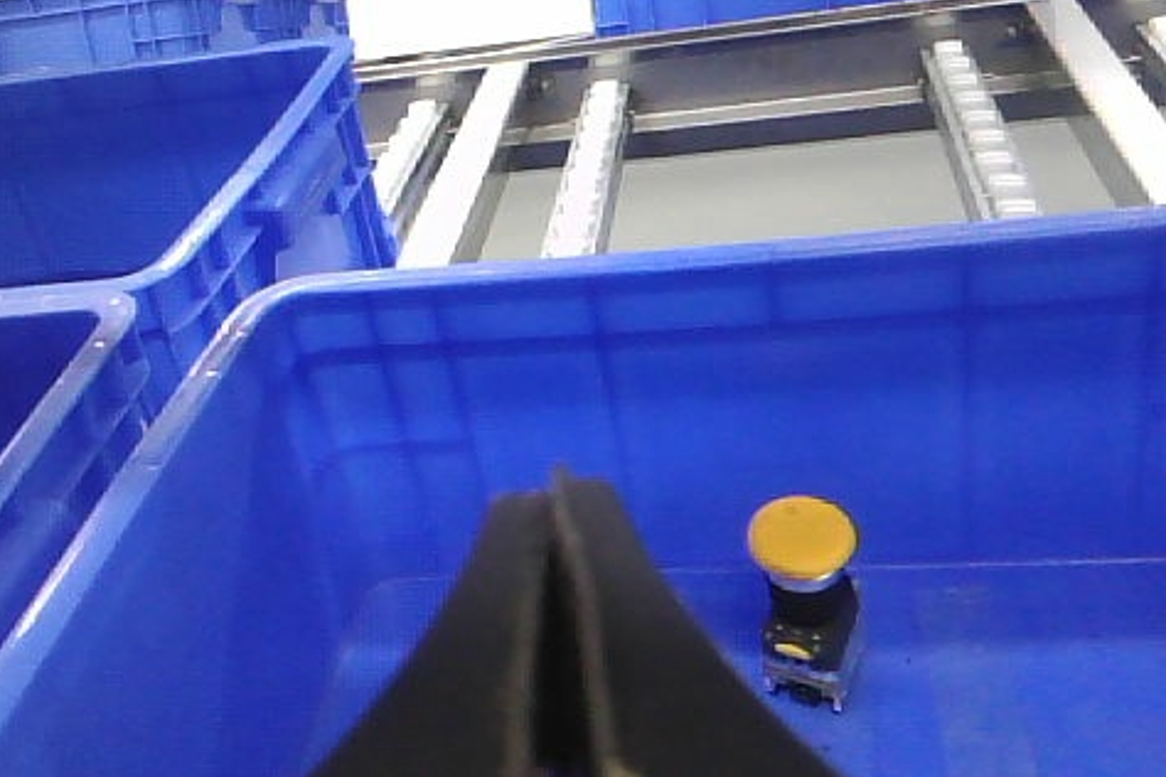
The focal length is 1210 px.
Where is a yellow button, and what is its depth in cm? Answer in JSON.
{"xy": [800, 534], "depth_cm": 44.3}
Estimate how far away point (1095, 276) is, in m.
0.442
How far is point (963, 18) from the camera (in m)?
1.074
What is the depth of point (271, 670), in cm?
46.8
